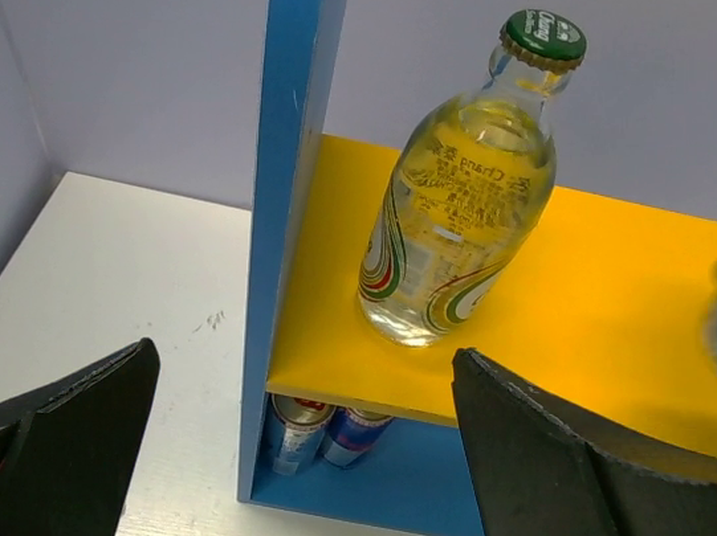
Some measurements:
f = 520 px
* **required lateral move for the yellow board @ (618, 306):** right
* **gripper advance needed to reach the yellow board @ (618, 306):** 12.6 cm
